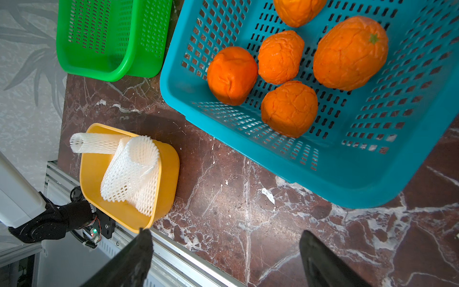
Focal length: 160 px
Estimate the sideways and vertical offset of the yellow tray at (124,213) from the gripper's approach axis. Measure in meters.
left by 0.203 meters and down by 0.174 meters
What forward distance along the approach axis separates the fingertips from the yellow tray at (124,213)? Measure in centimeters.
17.0 centimeters
